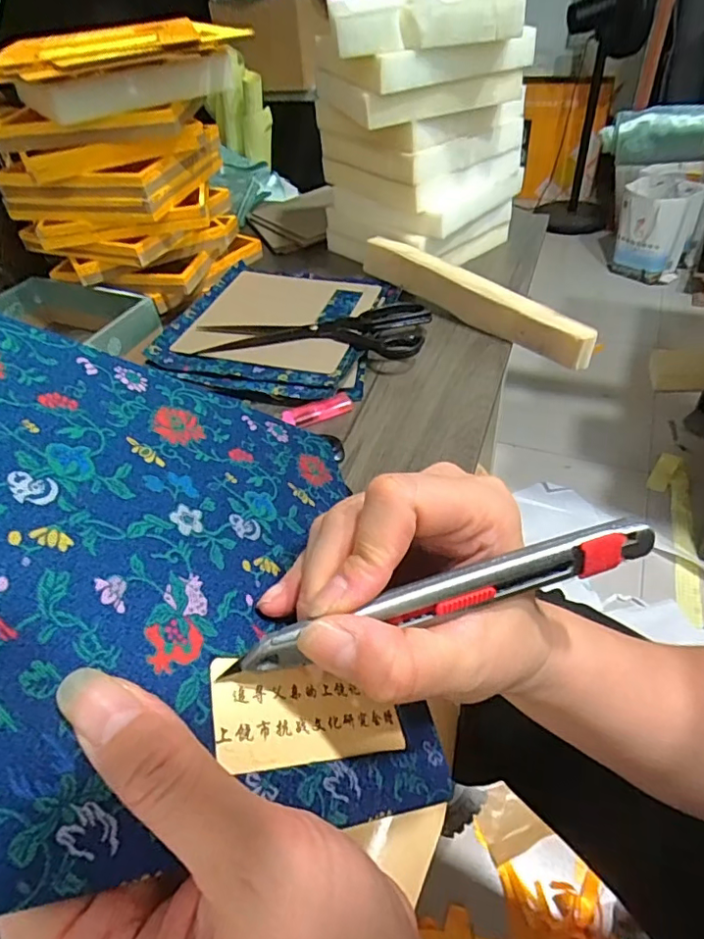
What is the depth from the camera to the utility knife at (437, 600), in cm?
17.8
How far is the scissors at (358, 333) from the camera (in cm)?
57.6
